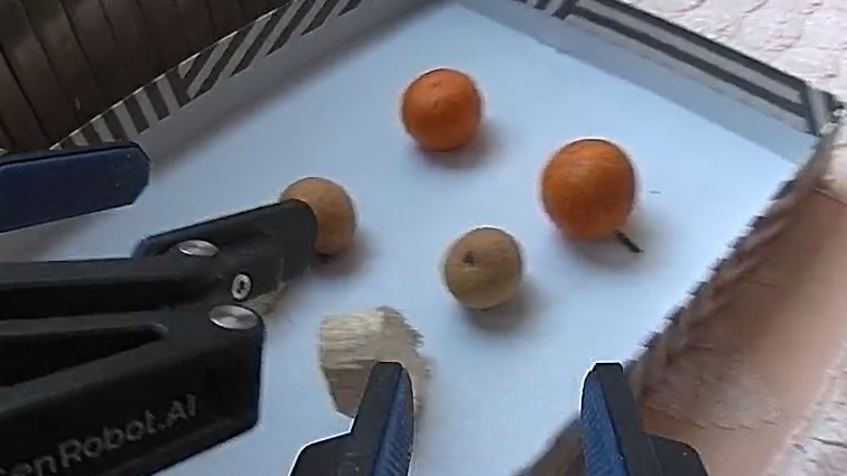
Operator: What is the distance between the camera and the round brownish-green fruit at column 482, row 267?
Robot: approx. 0.201 metres
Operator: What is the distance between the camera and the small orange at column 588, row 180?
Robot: approx. 0.211 metres
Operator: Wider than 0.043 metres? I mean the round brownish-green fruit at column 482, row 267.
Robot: no
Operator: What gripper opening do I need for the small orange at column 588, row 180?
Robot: approx. 0.030 metres
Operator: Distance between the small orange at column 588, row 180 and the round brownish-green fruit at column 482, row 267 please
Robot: approx. 0.043 metres
